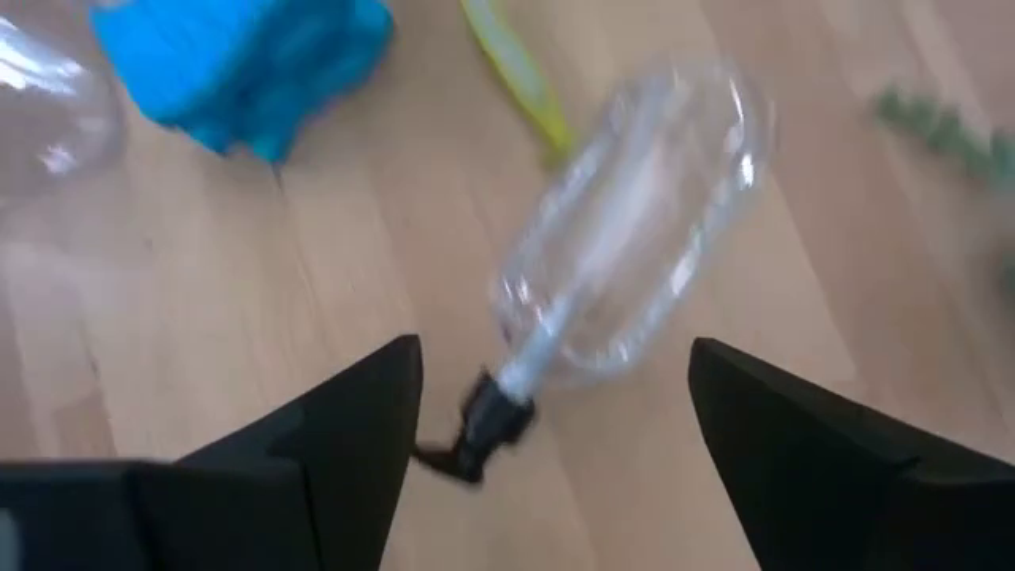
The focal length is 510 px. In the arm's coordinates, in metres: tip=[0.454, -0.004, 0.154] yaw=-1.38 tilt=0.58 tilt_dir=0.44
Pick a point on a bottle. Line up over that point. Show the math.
Bottle: pixel (625, 238)
Spot straight below the gripper: (574, 381)
Offset right in the image: about 0.023 m
Offset up in the image: about 0.055 m
Image right, in the arm's axes = (cos(yaw), sin(yaw)) = (cos(-1.38), sin(-1.38)) = (0.190, -0.982)
Image up, in the arm's axes = (-sin(yaw), cos(yaw)) = (0.982, 0.190)
Move = offset right * image right + offset up * image up = 0.023 * (0.190, -0.982) + 0.055 * (0.982, 0.190) = (0.058, -0.012) m
Target = tip + move = (0.454, -0.004) + (0.058, -0.012) = (0.512, -0.016) m
Length of the move = sqrt(0.058^2 + (-0.012)^2) = 0.059 m
Lined up before the move (within 0.02 m)? 0.059 >= 0.02, so no
